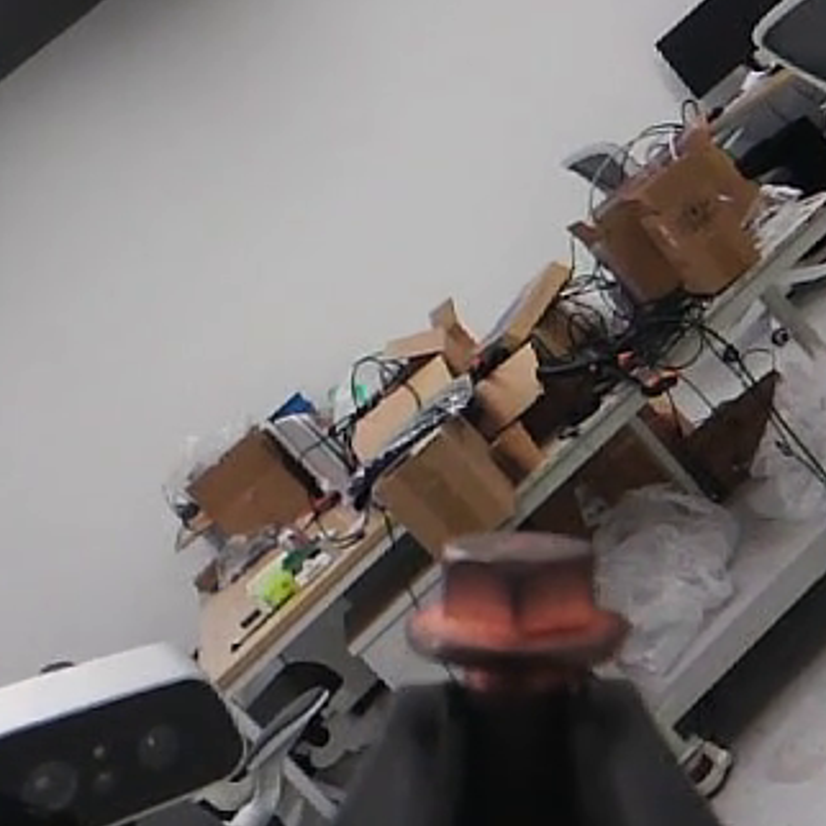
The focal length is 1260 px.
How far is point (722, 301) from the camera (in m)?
2.540
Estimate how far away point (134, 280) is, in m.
3.836
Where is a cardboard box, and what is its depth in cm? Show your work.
Location: (447, 491)
Opposite edges: (409, 529), (492, 457)
Apparent size = sqrt((492 - 409)^2 + (529 - 457)^2) = 110 px
Real size: about 21.9 cm
Depth = focal length * real size / apparent size = 1260 * 21.9 / 110 = 250.9 cm
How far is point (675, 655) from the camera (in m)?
2.630
